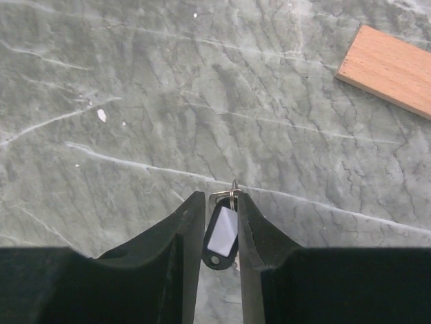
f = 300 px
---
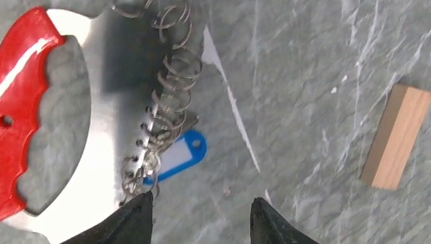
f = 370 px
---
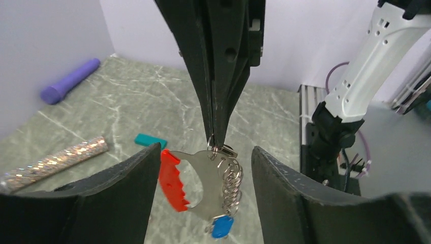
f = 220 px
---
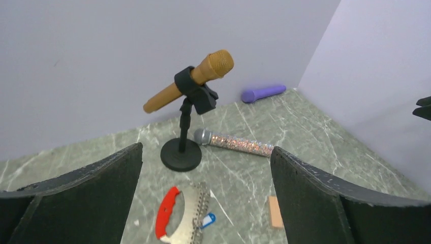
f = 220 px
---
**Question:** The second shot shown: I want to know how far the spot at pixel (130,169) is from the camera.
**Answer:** ~21.9 centimetres

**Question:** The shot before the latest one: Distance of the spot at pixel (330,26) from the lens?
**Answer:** ~59.8 centimetres

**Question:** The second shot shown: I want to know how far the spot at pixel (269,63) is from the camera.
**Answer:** ~23.7 centimetres

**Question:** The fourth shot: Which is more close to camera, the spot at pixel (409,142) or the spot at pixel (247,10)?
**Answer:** The spot at pixel (247,10)

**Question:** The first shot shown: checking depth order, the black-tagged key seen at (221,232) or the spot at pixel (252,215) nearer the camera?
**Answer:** The spot at pixel (252,215)

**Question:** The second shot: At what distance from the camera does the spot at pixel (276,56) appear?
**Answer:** ~23.7 centimetres

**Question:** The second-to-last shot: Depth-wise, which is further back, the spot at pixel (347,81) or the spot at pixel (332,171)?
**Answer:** The spot at pixel (332,171)

